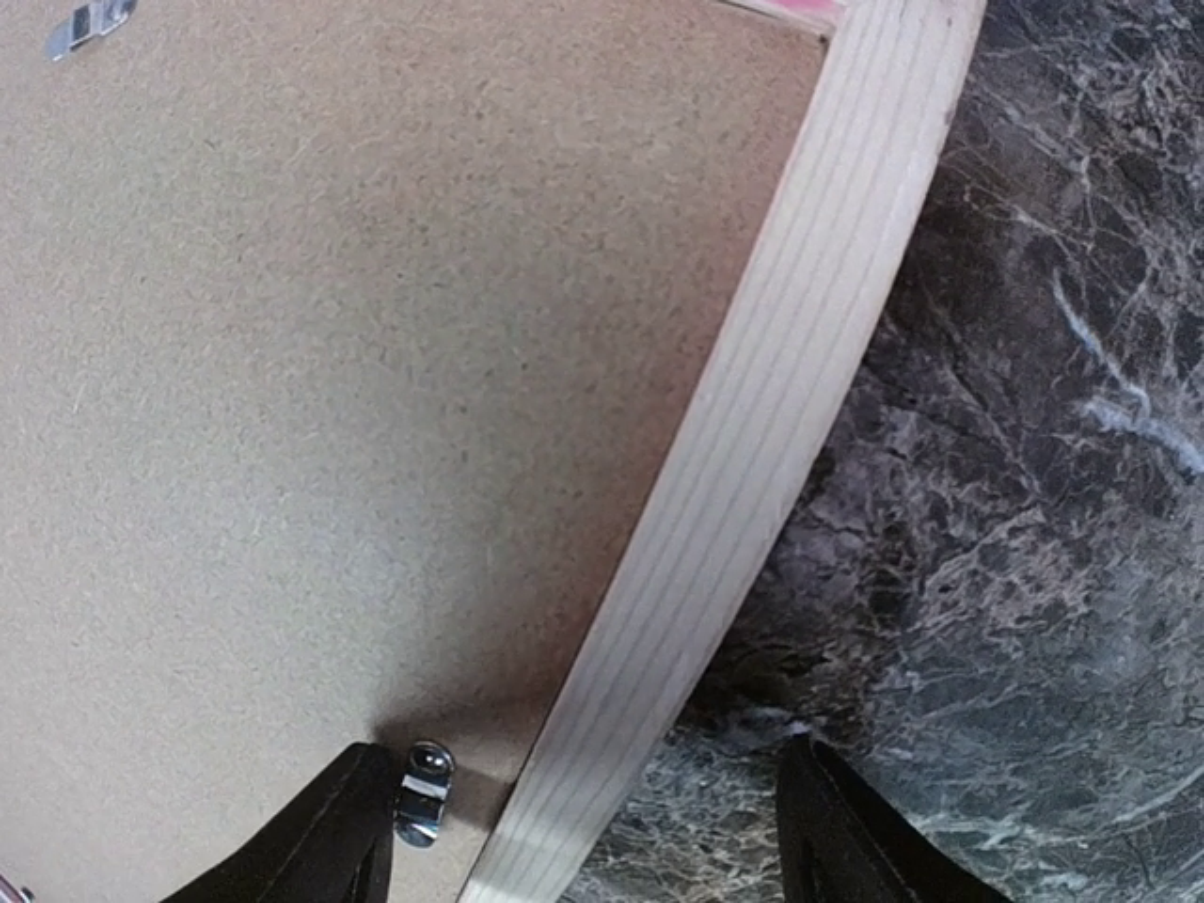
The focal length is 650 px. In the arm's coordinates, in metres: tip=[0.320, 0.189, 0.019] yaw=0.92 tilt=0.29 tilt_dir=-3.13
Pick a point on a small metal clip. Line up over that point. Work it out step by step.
Small metal clip: at (427, 762)
Where the gripper would land: (590, 770)
Error right in the image ≈ -0.029 m
Error up in the image ≈ -0.002 m
Image right, in the arm's axes = (cos(yaw), sin(yaw)) = (cos(0.92), sin(0.92)) = (0.606, 0.796)
Image up, in the arm's axes = (-sin(yaw), cos(yaw)) = (-0.796, 0.606)
Move = error right × image right + error up × image up = -0.029 × (0.606, 0.796) + (-0.002) × (-0.796, 0.606) = (-0.016, -0.024) m
Goal = tip + move = (0.320, 0.189) + (-0.016, -0.024) = (0.304, 0.165) m
Distance to move = √((-0.016)² + (-0.024)²) = 0.029 m
Lined up to begin with (within 0.02 m)? 0.029 ≥ 0.02, so no
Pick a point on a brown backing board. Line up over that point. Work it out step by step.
Brown backing board: at (369, 277)
Where the gripper would land: (590, 770)
Error right in the image ≈ -0.032 m
Error up in the image ≈ 0.077 m
Image right, in the arm's axes = (cos(yaw), sin(yaw)) = (cos(0.92), sin(0.92)) = (0.606, 0.796)
Image up, in the arm's axes = (-sin(yaw), cos(yaw)) = (-0.796, 0.606)
Move = error right × image right + error up × image up = -0.032 × (0.606, 0.796) + 0.077 × (-0.796, 0.606) = (-0.081, 0.021) m
Goal = tip + move = (0.320, 0.189) + (-0.081, 0.021) = (0.239, 0.210) m
Distance to move = √((-0.081)² + 0.021²) = 0.084 m
Lined up to begin with (within 0.02 m)? 0.084 ≥ 0.02, so no
